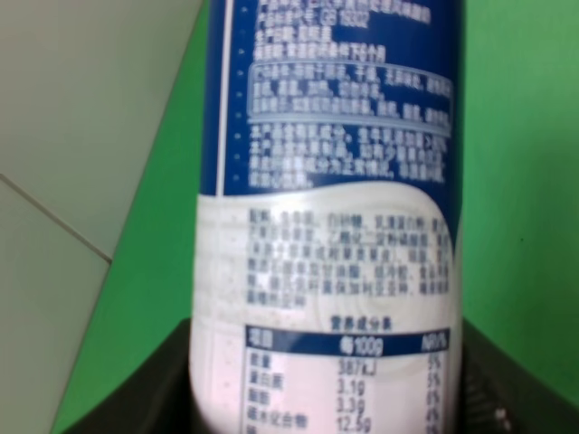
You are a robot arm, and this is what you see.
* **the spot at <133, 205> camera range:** 0.514 metres
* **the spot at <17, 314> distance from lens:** 0.435 metres
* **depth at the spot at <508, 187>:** 0.371 metres
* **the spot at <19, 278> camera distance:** 0.435 metres
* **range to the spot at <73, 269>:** 0.469 metres
